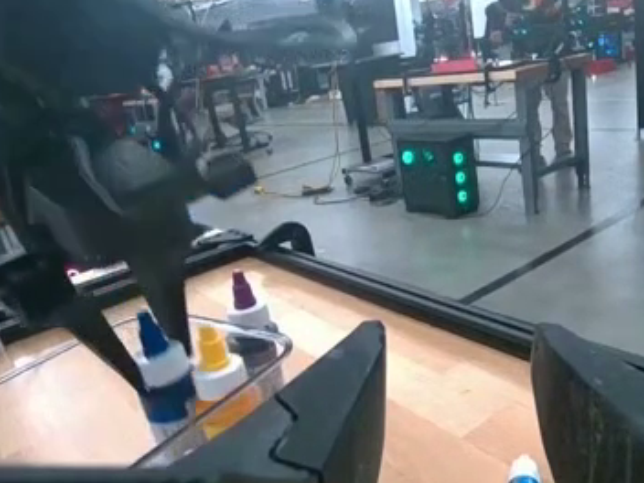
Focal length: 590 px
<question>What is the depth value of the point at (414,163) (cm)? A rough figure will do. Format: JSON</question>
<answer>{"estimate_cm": 364}</answer>
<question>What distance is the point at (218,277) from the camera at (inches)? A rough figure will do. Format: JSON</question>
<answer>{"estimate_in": 30}</answer>
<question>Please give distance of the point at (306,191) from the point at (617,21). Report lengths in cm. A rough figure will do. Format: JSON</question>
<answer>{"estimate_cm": 291}</answer>
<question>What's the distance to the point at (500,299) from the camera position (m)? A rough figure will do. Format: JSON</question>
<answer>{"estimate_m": 2.37}</answer>
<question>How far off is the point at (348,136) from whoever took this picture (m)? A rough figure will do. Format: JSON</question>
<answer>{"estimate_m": 5.31}</answer>
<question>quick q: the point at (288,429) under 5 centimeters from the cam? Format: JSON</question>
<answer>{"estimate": false}</answer>
